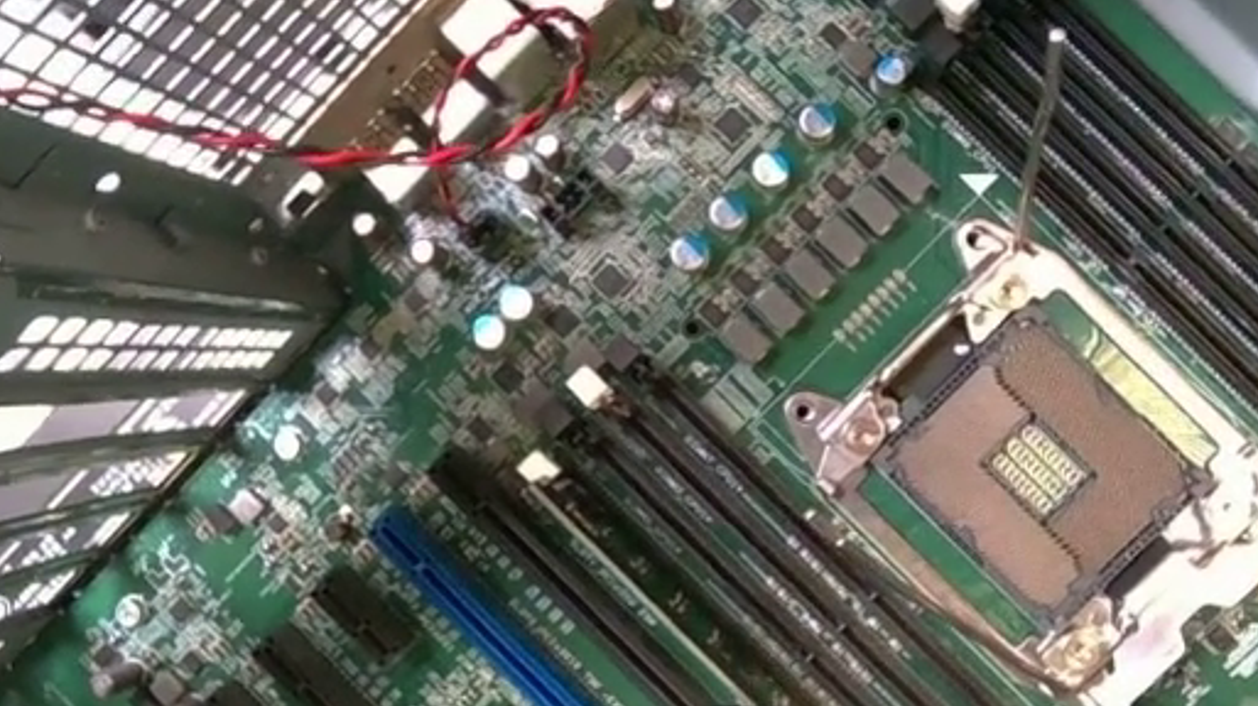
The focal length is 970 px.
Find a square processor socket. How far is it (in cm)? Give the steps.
Position in the image: (1028, 459)
Endpoints: (951, 380), (1133, 559)
Apparent size = √((1133 - 951)² + (559 - 380)²) = 255 px
True size ≈ 5.8 cm
Distance = focal length × true size / apparent size = 970 × 5.8 / 255 = 22.1 cm
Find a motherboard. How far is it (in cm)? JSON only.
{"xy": [734, 410], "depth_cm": 22.8}
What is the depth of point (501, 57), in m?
0.202
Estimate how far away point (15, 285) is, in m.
0.130
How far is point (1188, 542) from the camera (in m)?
0.218
